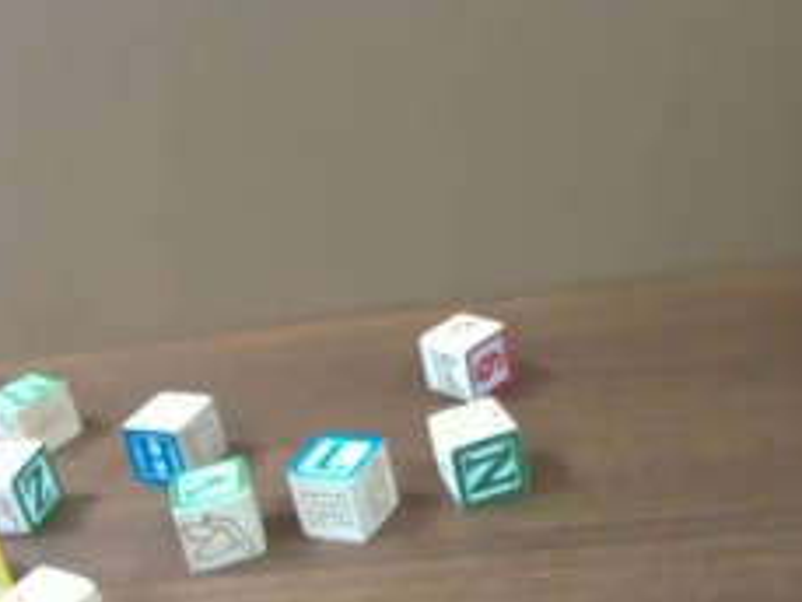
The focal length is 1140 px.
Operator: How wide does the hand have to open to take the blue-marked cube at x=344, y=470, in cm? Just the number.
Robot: 3.9
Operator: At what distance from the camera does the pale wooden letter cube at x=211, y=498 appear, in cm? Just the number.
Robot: 44.0
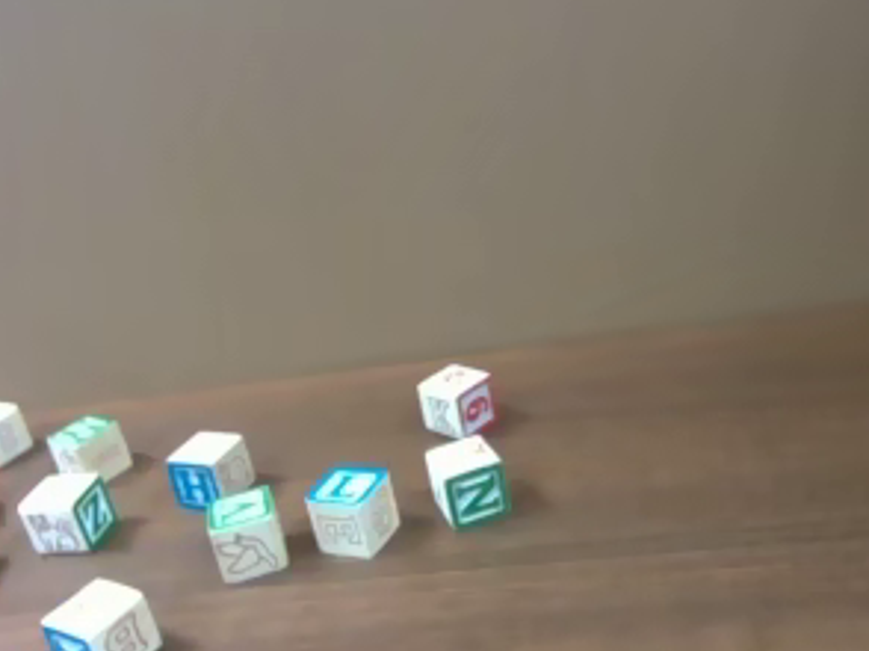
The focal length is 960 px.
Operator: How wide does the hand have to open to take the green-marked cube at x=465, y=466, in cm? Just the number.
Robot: 3.5
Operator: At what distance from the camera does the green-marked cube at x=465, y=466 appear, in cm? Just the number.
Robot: 45.1
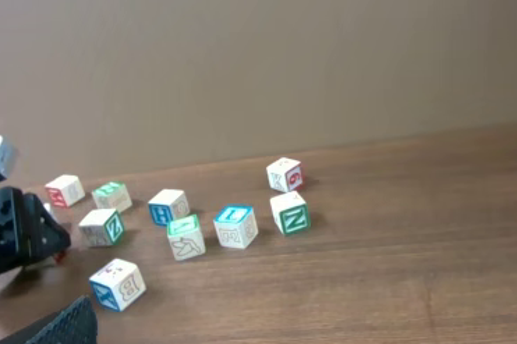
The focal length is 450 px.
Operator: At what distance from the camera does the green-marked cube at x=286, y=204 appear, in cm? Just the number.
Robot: 45.3
